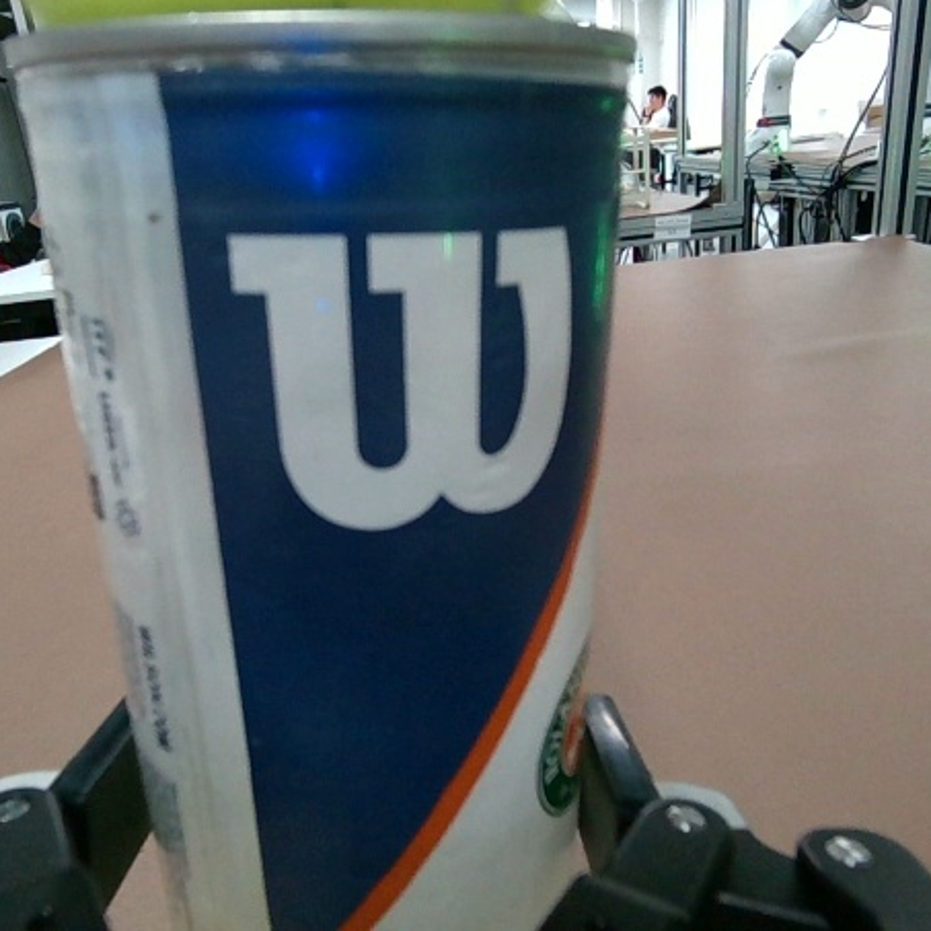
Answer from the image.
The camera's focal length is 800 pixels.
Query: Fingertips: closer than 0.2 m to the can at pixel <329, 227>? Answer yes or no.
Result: yes
